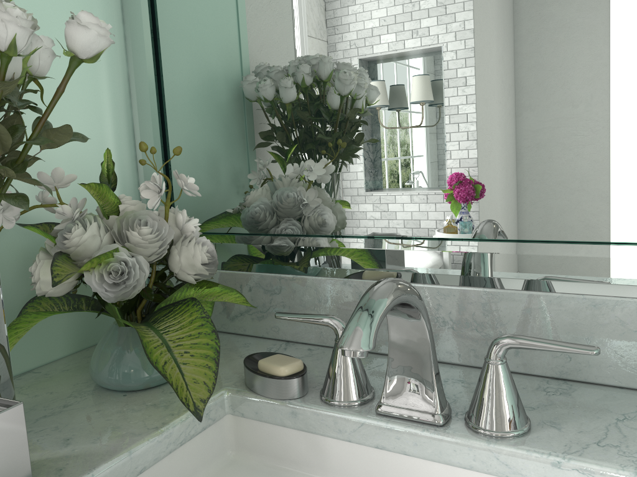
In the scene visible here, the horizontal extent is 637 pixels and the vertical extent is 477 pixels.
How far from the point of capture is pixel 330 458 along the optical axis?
31.1 inches

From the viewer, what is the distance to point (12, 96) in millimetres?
712

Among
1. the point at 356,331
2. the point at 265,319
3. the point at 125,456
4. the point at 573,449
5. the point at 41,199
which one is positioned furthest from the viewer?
the point at 265,319

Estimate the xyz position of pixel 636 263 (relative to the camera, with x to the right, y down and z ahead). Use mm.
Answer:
(440, 67, 762)

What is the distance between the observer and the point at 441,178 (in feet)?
2.95

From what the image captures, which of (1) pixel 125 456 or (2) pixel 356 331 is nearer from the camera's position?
(2) pixel 356 331

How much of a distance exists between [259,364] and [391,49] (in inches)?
21.8

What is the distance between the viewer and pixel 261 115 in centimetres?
106

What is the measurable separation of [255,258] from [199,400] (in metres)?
0.37

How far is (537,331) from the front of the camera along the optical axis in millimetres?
840

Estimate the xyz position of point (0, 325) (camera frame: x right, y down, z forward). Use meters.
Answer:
(-0.43, 0.15, 0.74)

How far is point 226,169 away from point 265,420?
1.65 ft

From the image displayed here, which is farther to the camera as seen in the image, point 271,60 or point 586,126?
point 271,60

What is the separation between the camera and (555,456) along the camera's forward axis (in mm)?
636

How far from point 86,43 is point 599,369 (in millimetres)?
841

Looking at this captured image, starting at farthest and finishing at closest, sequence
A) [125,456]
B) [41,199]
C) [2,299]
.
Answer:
[41,199]
[2,299]
[125,456]

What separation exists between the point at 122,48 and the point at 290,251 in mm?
583

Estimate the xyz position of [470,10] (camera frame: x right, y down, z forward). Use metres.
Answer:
(0.23, -0.31, 0.84)

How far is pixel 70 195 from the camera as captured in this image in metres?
1.08

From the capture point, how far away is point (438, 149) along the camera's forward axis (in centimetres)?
89

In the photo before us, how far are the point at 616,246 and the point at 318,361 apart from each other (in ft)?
1.66

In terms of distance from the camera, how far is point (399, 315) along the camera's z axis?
73cm

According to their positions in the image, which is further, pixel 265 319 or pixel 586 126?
pixel 265 319
